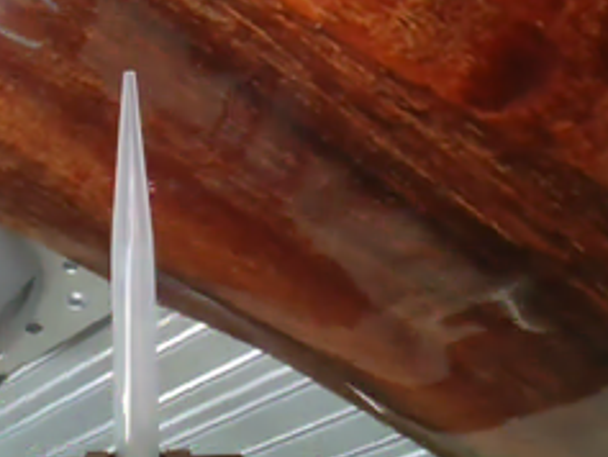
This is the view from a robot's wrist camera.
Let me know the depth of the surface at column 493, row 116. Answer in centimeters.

I'd estimate 52.2 cm.

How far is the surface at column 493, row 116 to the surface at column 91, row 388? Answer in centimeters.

Straight line: 36.1 cm.

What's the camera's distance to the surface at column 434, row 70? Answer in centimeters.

I'd say 50.3 cm.

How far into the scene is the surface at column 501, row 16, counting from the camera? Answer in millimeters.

The surface at column 501, row 16 sits about 476 mm away.

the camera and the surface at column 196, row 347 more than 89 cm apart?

no

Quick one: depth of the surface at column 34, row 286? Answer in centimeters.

The camera is 64.1 cm from the surface at column 34, row 286.

